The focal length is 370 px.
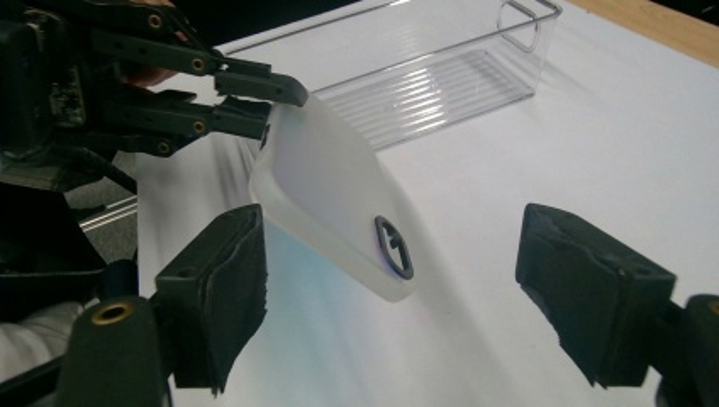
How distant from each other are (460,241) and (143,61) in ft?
0.669

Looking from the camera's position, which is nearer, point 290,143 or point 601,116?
point 290,143

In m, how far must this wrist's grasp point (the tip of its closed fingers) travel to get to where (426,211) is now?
0.157

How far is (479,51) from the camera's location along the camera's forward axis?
373mm

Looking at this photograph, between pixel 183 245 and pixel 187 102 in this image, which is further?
pixel 183 245

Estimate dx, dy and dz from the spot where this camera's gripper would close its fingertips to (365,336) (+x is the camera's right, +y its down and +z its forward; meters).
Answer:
(-0.005, 0.071, 0.102)

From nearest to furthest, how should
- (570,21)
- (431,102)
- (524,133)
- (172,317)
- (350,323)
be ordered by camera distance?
1. (172,317)
2. (350,323)
3. (524,133)
4. (431,102)
5. (570,21)

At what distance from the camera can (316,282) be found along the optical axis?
0.789ft

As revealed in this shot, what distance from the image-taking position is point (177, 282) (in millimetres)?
62

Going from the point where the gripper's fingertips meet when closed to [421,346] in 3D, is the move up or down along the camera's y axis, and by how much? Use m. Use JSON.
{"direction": "down", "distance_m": 0.074}

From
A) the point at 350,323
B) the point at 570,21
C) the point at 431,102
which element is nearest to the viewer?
the point at 350,323

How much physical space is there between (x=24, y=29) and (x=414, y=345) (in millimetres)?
232

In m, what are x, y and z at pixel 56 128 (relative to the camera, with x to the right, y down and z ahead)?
(-0.143, -0.036, 0.174)

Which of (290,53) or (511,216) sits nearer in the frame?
(511,216)

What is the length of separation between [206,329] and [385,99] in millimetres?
313

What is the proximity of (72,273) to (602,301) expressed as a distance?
0.429 m

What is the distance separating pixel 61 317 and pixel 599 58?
55.6cm

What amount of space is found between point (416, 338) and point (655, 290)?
0.526 feet

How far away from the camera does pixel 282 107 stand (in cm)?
18.8

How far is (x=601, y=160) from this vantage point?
0.892 ft

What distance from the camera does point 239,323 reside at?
7.7 cm

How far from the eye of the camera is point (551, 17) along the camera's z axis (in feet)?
0.900

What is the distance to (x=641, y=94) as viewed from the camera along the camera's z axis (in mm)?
310

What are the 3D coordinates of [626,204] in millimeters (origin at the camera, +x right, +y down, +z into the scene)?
(180, 1, 246)

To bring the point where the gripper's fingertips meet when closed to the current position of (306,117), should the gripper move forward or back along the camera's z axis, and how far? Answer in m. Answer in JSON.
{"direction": "forward", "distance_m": 0.093}

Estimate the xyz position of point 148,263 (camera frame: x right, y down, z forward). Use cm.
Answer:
(-15.4, 4.4, 26.9)

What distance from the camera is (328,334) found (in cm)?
21.8
